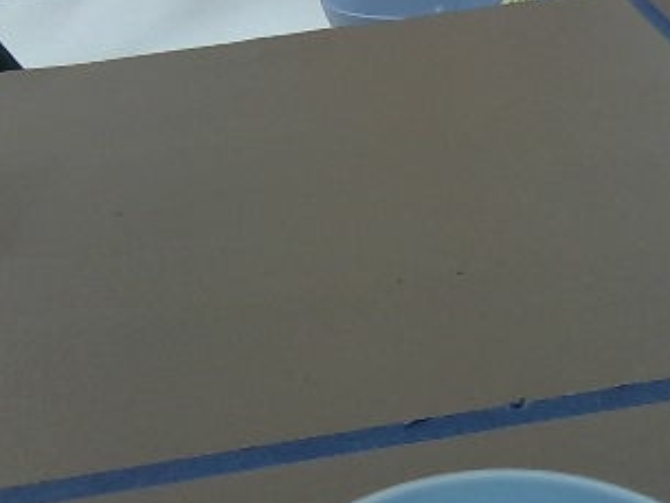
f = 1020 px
Which one is closer to the lens, the spot at (473,275) or the spot at (466,409), in this image? Tell me briefly.
=> Should be the spot at (466,409).
Which one is closer to the lens, the spot at (183,392) or the spot at (418,238), in this image? Tell me briefly.
=> Should be the spot at (183,392).
Tell me the distance between the spot at (367,157) and the spot at (521,128). Answer in a sentence.
=> It's about 7.2 centimeters.
What depth does the camera see the spot at (367,157) at? Tell me briefly.
=> Approximately 46.3 centimeters.
61 centimeters: is the spot at (521,128) farther than that from the camera?
=> no
how far away is the spot at (124,253) from the camera in this shot
Tell me briefly.
=> Roughly 41.8 centimeters from the viewpoint.
What is the true 3D distance from the spot at (183,392) to the spot at (466,409)? Tell me briefly.
=> Looks like 9.1 centimeters.
Based on this photo, what's the distance between the spot at (473,275) and the spot at (124,253)? Tell me briefly.
=> ~14.4 centimeters
